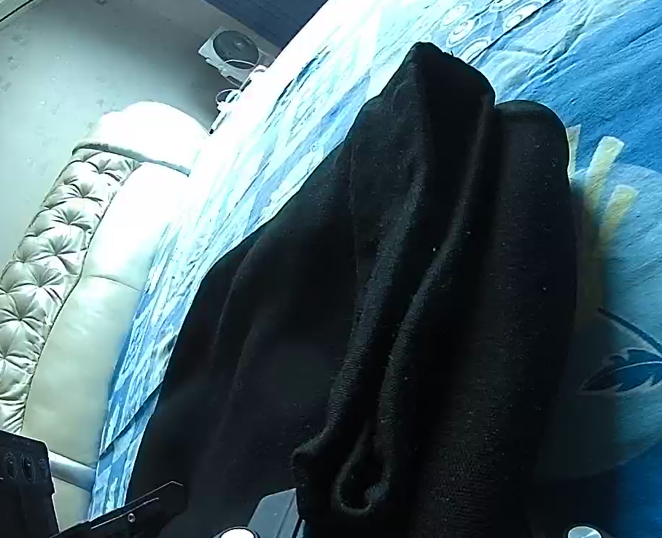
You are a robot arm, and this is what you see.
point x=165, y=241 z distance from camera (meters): 1.456
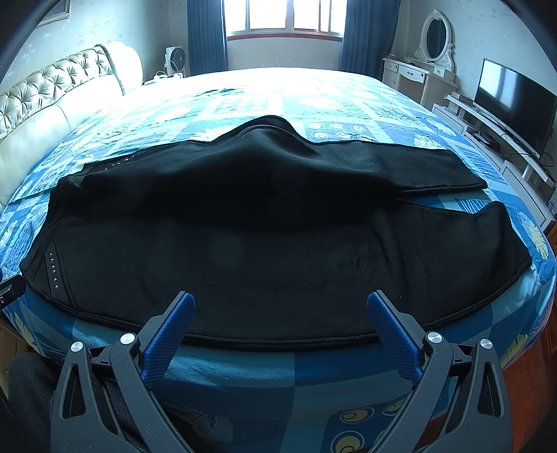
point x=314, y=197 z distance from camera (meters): 0.217
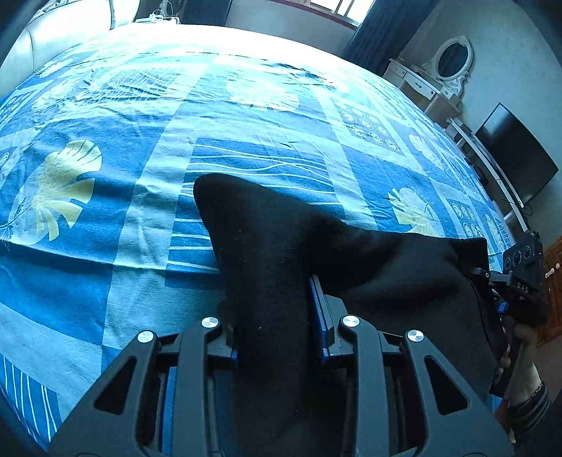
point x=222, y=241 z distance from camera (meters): 0.107
